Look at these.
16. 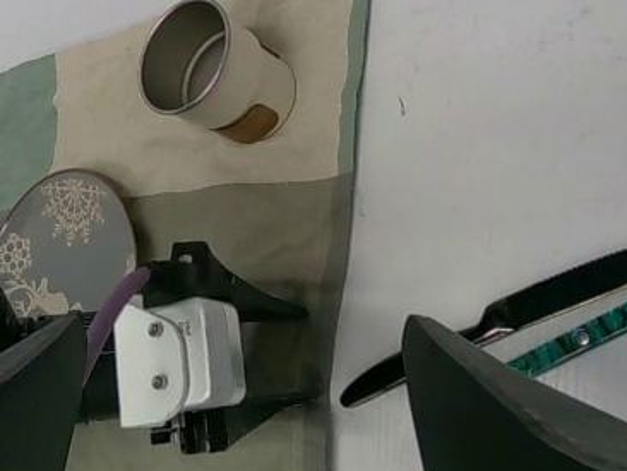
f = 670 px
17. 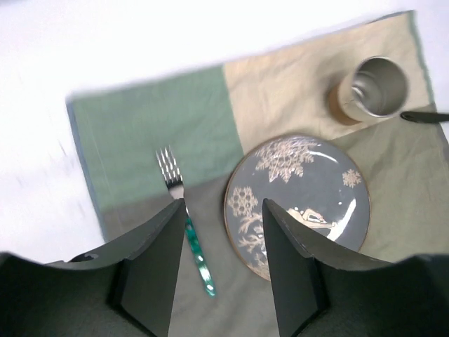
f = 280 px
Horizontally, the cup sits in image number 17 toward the right.
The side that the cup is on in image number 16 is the left.
